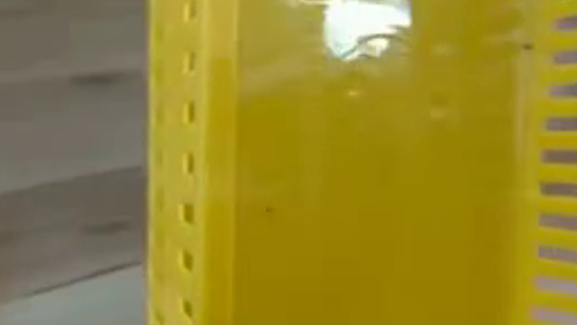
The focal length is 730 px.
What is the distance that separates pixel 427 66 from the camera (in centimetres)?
20.4

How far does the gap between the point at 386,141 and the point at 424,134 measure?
0.01 m

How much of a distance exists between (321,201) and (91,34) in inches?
7.04

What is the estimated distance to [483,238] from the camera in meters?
0.21

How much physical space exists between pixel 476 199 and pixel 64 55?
0.623 feet

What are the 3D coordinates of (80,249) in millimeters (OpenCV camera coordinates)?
(-89, 36, 302)

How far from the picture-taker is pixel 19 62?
30.1cm

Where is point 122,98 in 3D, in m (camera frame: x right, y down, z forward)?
(-0.075, -0.029, 0.331)

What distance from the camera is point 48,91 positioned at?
12.10 inches

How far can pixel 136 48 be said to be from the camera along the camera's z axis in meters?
0.34

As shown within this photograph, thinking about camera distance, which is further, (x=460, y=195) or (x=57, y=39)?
(x=57, y=39)

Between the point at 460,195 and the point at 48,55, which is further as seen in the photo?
the point at 48,55

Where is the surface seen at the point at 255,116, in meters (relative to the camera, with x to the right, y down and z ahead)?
(-0.008, -0.011, 0.183)

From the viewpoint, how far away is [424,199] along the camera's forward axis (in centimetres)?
20.5

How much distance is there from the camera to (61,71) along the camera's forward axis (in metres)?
0.31

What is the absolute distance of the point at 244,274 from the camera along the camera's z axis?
0.18m

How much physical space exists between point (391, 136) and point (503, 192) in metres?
0.04

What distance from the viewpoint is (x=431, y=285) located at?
0.21 metres

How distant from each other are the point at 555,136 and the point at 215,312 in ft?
0.49

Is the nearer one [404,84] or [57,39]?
[404,84]

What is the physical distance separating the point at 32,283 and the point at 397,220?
0.525 ft
